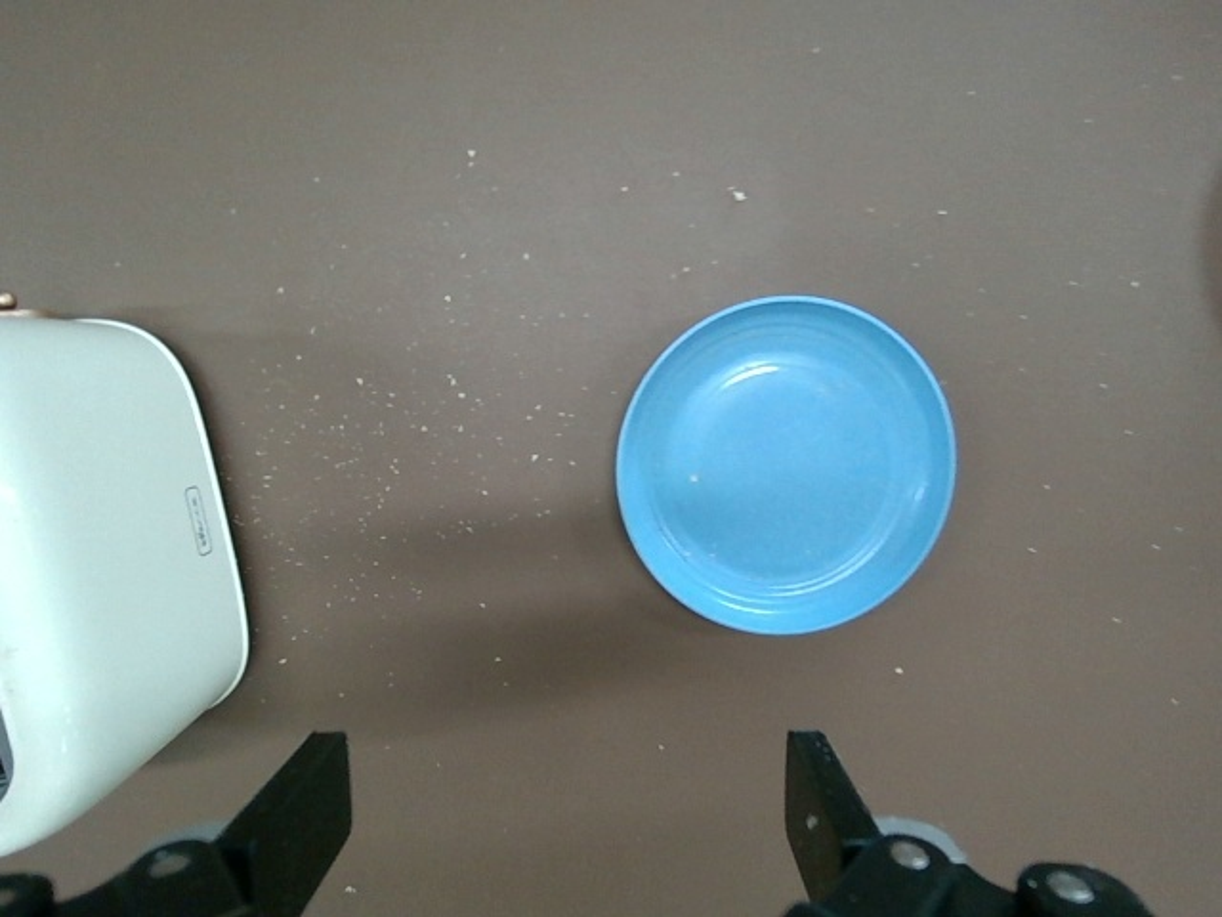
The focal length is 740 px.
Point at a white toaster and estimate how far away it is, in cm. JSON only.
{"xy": [121, 591], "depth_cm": 32.3}
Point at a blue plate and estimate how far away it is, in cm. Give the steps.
Pixel: (787, 457)
Edges: (664, 586), (906, 345)
Size in pixels = sqrt((906 - 664)^2 + (586 - 345)^2) = 342 px
True size ≈ 19.7 cm
Depth = focal length * true size / size in pixels = 740 * 19.7 / 342 = 42.6 cm
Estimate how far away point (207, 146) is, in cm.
41.0
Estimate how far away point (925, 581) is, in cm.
46.8
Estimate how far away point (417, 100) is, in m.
0.413
